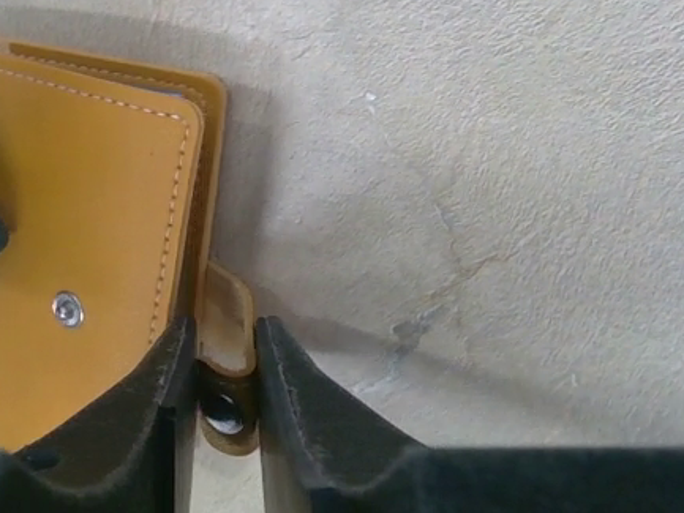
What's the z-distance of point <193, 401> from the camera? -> About 5.5 in
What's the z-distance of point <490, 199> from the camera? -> About 5.5 in
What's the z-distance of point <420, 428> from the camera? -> About 6.3 in
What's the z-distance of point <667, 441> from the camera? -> About 5.7 in
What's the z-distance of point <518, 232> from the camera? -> About 5.5 in
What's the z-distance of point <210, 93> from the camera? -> About 5.7 in
